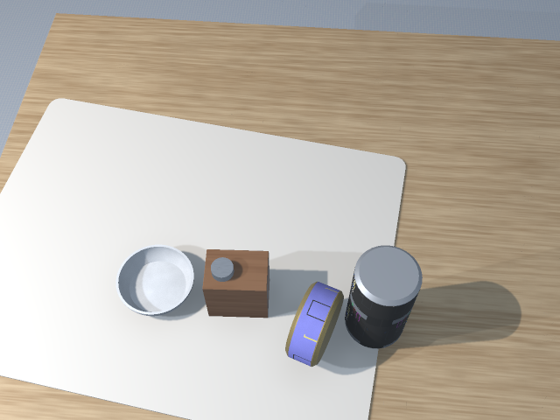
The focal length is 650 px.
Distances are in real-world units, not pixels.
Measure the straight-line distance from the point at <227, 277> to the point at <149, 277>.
12.8 centimeters.
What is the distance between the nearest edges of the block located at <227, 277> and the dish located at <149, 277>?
1.8 centimeters.
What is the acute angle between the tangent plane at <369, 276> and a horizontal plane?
0 degrees.
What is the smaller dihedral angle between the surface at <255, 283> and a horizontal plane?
0 degrees.
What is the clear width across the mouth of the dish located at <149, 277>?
8.3 centimeters.
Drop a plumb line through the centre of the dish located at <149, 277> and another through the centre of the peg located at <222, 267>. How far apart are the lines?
8.3 centimeters.
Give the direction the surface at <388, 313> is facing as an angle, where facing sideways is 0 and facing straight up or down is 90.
0 degrees.
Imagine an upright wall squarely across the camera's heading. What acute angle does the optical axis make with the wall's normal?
58 degrees.
